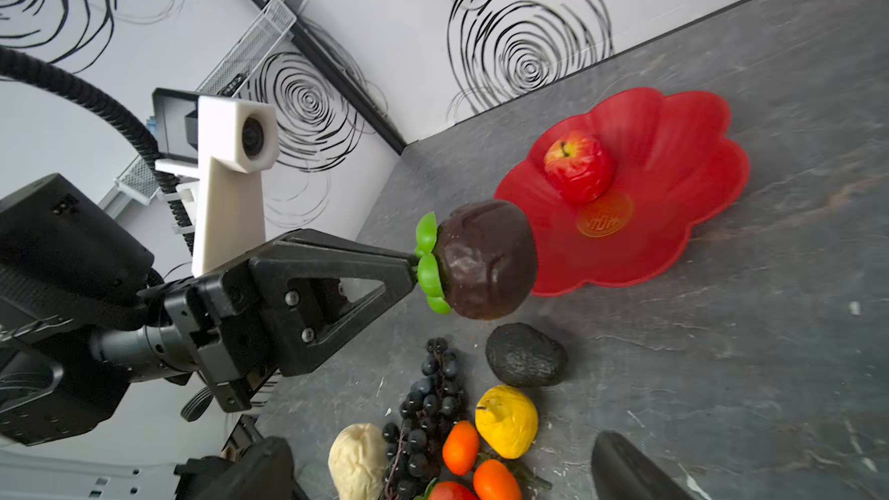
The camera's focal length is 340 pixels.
Input: To put the dark mangosteen at the avocado, which way in the frame must it move? Answer with up or down.
Output: Down.
Input: The avocado is the goal; which way does the dark mangosteen move relative to the camera: farther or closer?
Output: Farther.
Input: would sliding the gripper to the right take it further from the dark mangosteen?
Output: No.
Input: Keeping the gripper still, would the avocado need to go left to be in line with it?
Output: Yes.
